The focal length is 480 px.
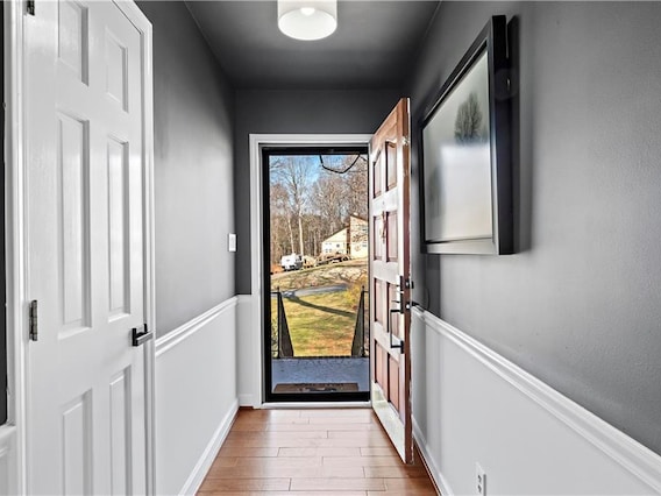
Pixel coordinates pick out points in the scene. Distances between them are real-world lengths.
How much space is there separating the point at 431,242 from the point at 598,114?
1469 mm

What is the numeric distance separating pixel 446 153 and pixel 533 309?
100cm

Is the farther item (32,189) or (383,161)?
(383,161)

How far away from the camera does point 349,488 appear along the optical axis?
248 centimetres

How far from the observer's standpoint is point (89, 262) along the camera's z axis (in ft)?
4.52

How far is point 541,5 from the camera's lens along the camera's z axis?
1.37 meters

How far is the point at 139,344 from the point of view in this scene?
170 centimetres

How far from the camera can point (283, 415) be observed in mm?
3630

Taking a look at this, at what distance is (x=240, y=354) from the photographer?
376 cm

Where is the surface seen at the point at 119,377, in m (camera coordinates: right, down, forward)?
(-0.71, 0.44, 1.59)

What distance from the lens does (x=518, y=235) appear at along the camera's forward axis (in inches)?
60.1

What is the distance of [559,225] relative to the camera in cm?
126

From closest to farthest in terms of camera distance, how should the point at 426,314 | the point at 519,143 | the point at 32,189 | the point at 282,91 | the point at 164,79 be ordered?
the point at 32,189, the point at 519,143, the point at 164,79, the point at 426,314, the point at 282,91

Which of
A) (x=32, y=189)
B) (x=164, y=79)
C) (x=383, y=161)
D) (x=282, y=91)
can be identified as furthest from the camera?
(x=282, y=91)

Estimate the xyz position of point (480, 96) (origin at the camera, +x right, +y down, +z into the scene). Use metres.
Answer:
(0.53, -0.54, 1.73)

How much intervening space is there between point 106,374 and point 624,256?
1.44 meters

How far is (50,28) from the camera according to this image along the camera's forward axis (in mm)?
1181

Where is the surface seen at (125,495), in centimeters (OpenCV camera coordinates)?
(-71, 86, 163)

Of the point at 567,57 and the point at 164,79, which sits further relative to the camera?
the point at 164,79

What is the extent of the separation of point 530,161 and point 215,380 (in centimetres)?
231

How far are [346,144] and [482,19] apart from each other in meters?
2.03

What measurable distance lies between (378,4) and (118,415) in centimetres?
225

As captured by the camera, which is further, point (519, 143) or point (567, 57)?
point (519, 143)
